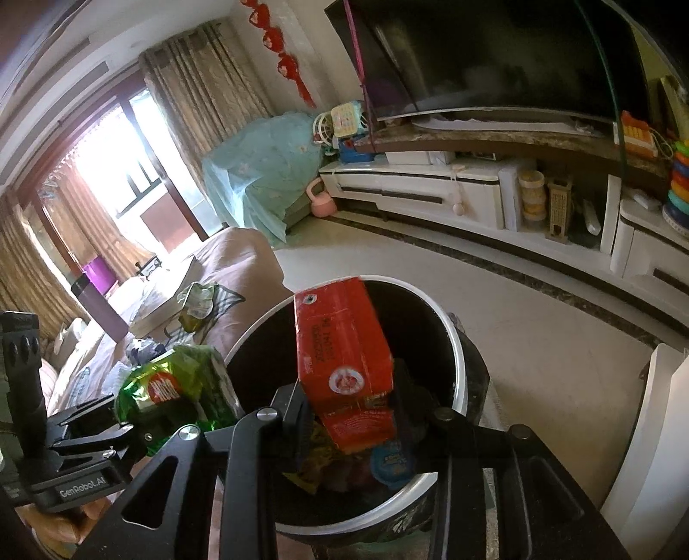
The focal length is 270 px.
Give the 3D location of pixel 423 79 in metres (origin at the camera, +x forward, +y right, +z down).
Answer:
(0.769, 0.294, -0.870)

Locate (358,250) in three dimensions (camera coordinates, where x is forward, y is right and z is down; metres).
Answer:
(1.257, 0.042, -0.216)

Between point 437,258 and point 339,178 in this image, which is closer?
point 437,258

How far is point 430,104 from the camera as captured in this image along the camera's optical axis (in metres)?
0.843

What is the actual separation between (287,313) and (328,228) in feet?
4.520

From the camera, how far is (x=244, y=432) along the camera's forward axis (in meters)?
0.068

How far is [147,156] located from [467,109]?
8.404 feet

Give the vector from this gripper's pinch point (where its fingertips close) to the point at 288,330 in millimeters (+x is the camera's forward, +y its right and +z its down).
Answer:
(119, -60, -3)

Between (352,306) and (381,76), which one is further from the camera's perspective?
(381,76)

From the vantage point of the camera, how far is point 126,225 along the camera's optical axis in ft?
8.727

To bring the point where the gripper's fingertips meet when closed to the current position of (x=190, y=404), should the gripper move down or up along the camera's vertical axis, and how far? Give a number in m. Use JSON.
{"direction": "down", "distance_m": 0.024}

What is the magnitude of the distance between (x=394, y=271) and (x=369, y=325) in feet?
3.143

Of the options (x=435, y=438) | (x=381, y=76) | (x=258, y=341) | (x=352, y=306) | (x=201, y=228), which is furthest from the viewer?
(x=201, y=228)

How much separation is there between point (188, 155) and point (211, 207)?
1.833ft

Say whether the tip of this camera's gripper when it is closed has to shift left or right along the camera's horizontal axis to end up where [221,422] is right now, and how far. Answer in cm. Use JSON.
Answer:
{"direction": "left", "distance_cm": 7.7}

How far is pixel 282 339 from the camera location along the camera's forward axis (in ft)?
0.809

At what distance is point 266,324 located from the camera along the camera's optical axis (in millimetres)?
239

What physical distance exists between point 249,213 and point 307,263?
1.824ft

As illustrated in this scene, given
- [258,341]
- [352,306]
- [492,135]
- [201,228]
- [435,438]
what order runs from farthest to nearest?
[201,228] → [492,135] → [258,341] → [352,306] → [435,438]

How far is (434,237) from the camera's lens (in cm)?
108.3

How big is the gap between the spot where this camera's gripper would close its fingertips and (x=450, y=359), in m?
0.064

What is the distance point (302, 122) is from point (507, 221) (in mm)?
1393

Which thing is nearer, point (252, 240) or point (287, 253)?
point (252, 240)

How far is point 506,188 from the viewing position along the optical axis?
0.674 m

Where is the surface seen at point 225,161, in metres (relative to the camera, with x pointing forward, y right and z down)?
(1.616, -0.915, -0.988)

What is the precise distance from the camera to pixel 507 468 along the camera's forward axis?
0.056 m

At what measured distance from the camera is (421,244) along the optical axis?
109.0 centimetres
